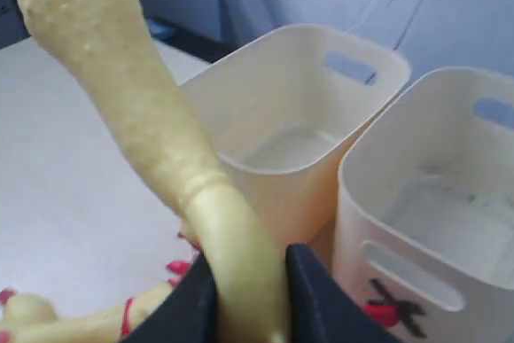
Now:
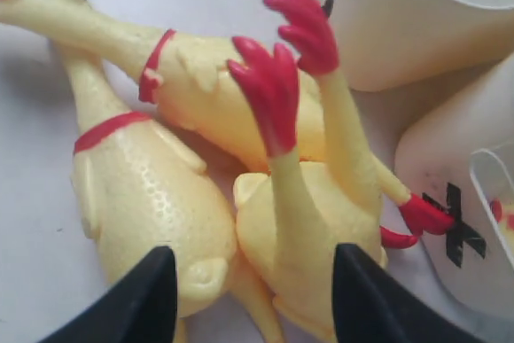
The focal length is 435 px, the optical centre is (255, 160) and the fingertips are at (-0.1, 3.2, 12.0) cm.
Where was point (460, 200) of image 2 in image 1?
[383, 288]
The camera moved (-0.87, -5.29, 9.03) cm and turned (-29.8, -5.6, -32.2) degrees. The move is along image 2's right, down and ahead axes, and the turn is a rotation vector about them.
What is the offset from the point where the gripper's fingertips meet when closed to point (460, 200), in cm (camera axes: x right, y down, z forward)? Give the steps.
Same point in image 1: (383, 288)
Lens distortion: small
With the camera's turn undone = (383, 288) rotated by (29.8, 5.6, 32.2) degrees = (396, 128)
Parallax in y = 128 - 200 = -72 px
Pixels from centre = 128 - 160 = -32 px
Depth = (focal length * move down - pixels from centre * move ahead) / parallax = (435 * (-5.29) - (-32) * 9.03) / (-72) = (-2301.15 - (-288.96)) / (-72) = -2012.19 / (-72) = 27.9 cm
Right of the camera ~ 13.0 cm
Down from the camera ~ 2.6 cm
From the fingertips = (right, down, depth) - fingertips = (13.0, 2.6, 27.9) - (-0.1, 3.2, 12.0) = (13.1, -0.6, 15.9) cm
Between the fingers? no
